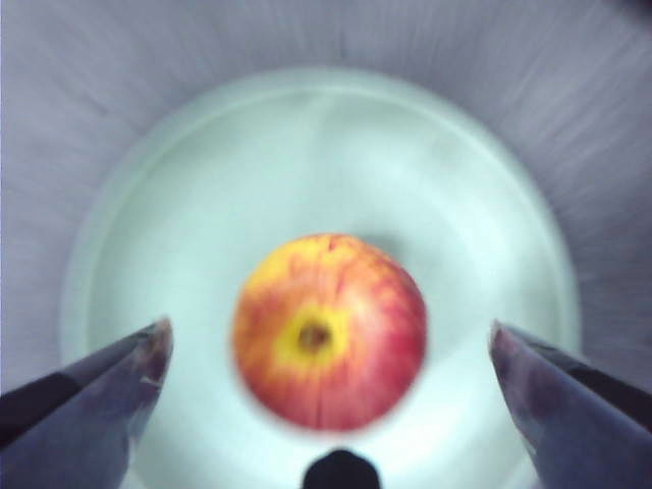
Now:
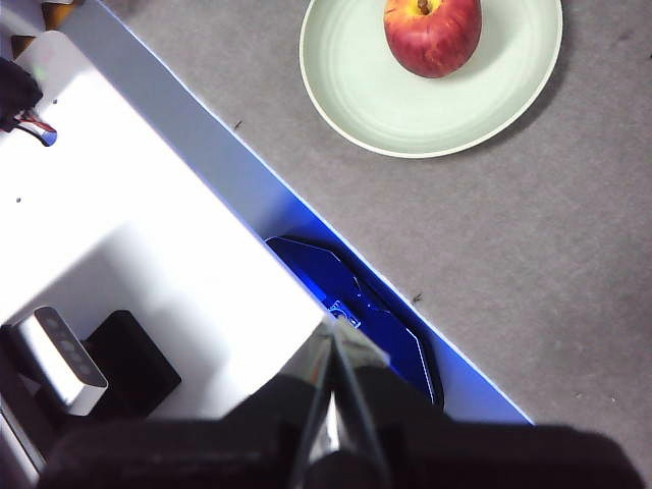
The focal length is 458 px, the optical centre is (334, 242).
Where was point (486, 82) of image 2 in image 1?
[432, 399]
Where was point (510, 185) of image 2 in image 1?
out of view
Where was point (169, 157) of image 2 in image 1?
out of view
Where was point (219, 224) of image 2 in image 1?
out of view
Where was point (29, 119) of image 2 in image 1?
out of view
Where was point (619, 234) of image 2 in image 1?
out of view
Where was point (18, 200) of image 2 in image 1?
out of view
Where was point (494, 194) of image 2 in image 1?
out of view
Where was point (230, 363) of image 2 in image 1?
out of view
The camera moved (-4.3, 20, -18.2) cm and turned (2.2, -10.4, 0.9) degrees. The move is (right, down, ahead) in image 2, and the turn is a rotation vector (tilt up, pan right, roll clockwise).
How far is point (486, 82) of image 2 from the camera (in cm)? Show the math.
Match in image 1: (432, 399)
Lens distortion: small
Without the rotation = (432, 399) rotated by (-2.2, 10.4, -0.9) degrees = (529, 427)
Disparity in y = 427 − 82 = 345 px
Pixels from centre = 427 − 242 = 185 px
Depth = (focal length × move down − pixels from centre × move ahead) ÷ disparity = (458 × 20 − 185 × (-18.2)) ÷ 345 = (9160 − (-3367)) ÷ 345 = 12527 ÷ 345 = 36.3 cm
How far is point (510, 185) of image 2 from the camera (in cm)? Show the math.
Match in image 1: out of view, so can't triangulate
Estimated depth ≈ 35.1 cm
